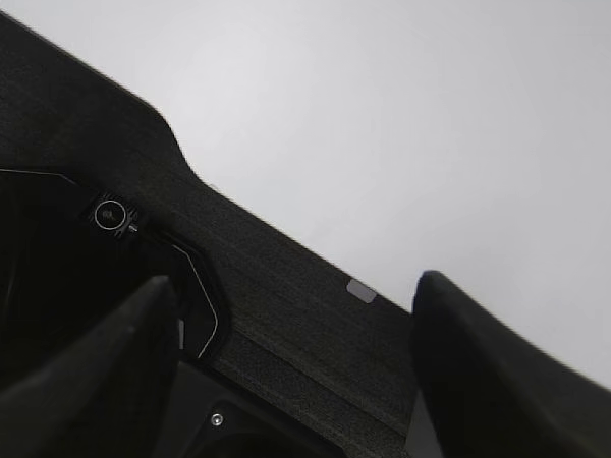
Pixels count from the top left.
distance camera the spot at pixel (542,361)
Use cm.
8.3 cm.
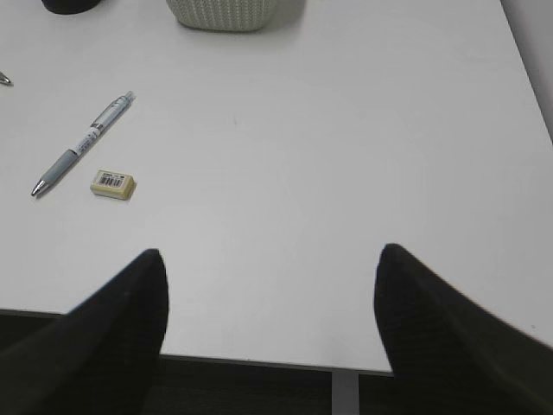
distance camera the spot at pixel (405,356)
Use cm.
10.1 cm.
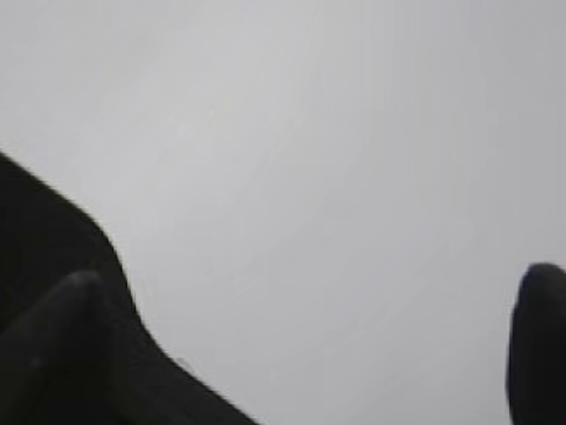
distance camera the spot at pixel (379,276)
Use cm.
31.1 cm.
